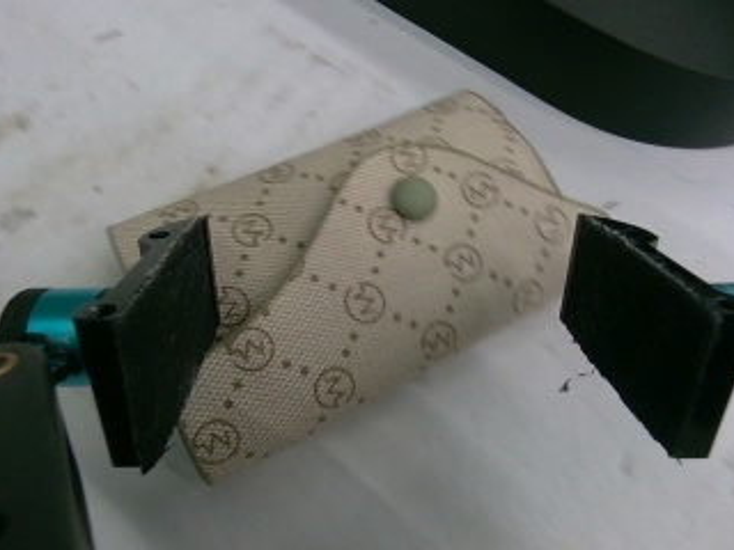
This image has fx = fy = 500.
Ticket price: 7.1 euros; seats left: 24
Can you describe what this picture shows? A beige case with a flap, a round snap and a repeating brown circle pattern lies on a scuffed white surface between two black gripper fingers.
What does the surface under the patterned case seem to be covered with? White paper or smooth sheeting
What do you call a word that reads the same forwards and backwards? A word that reads the same both ways is called a palindrome.
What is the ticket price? The ticket price is 7.1 euros.
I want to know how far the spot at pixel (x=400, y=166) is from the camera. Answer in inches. 4in
